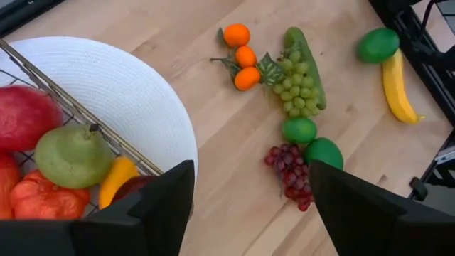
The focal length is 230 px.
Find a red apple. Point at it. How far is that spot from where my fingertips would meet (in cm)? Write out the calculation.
Where the fingertips would meet: pixel (250, 170), depth ≈ 11.0 cm
Red apple: pixel (30, 111), depth ≈ 26.1 cm
Ahead = object depth - fingertip depth = 26.1 - 11.0 = 15.1 cm
Right of the fingertips ≈ -23.8 cm
Down from the fingertips ≈ -4.1 cm
Distance = √(ahead² + right² + down²) = √(15.1² + (-23.8)² + (-4.1)²) = 28.5 cm
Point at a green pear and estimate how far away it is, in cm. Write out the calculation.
Position in the image: (73, 153)
Edges: (62, 127), (86, 187)
Apparent size = √((86 - 62)² + (187 - 127)²) = 65 px
Actual size ≈ 7.4 cm
Distance from the camera = focal length · actual size / apparent size = 230 · 7.4 / 65 = 26.2 cm
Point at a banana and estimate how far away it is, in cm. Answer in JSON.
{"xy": [400, 106], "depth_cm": 49.4}
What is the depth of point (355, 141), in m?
0.49
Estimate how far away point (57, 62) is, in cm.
32.8
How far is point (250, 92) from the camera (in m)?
0.42
